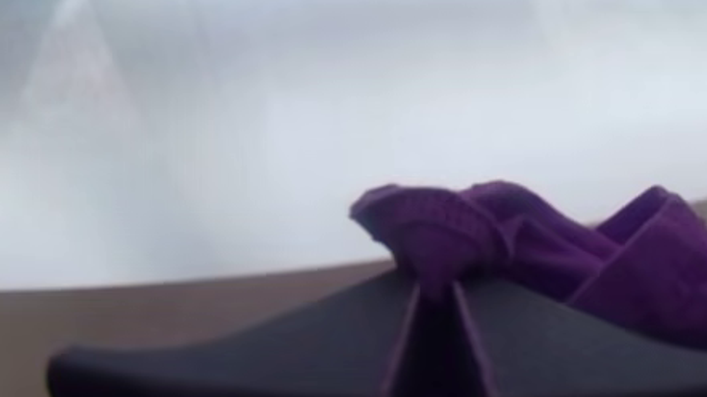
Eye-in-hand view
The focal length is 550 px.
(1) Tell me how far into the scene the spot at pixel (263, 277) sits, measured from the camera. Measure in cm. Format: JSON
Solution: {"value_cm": 41.1}
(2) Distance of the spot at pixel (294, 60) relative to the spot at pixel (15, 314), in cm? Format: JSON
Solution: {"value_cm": 32.3}
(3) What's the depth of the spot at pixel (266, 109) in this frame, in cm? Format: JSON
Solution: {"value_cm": 45.5}
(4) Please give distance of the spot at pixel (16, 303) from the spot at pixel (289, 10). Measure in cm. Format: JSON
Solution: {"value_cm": 33.7}
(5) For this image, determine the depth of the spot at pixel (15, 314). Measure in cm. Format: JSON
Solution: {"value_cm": 40.3}
